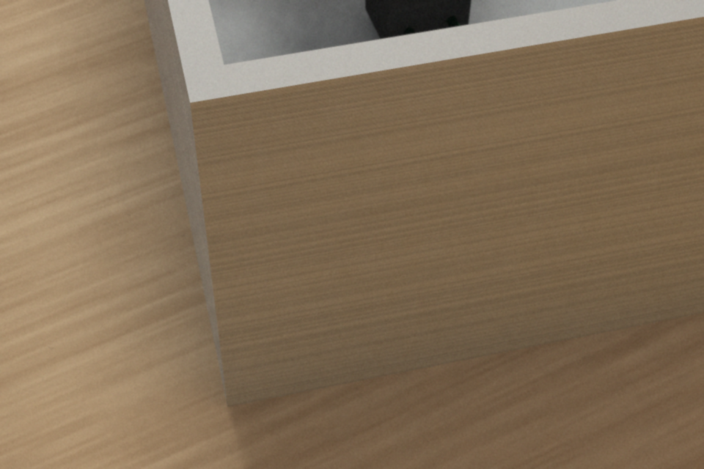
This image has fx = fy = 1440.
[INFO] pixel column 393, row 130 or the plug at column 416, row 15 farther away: the plug at column 416, row 15
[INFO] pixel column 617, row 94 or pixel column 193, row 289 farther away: pixel column 193, row 289
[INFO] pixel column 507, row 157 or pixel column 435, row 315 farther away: pixel column 435, row 315
